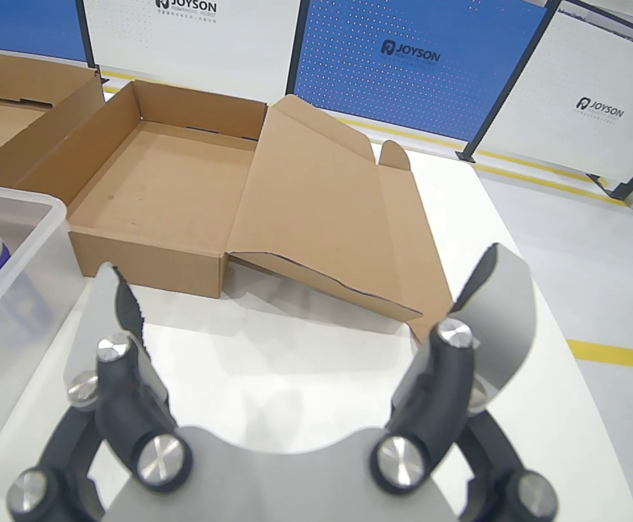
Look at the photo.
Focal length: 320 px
the spot at pixel (434, 194) depth from viewpoint: 525 mm
the spot at pixel (410, 77)-the spot at pixel (271, 121) closer to camera: the spot at pixel (271, 121)
the spot at pixel (48, 467) camera range: 60 mm
the spot at pixel (532, 6) or the spot at pixel (233, 275) farther away: the spot at pixel (532, 6)
range the spot at pixel (410, 77) to the spot at pixel (601, 125): 1426 mm
the spot at pixel (601, 125) depth from viewpoint: 2262 mm
the spot at pixel (434, 194) to the spot at pixel (532, 6) straight line: 2157 mm
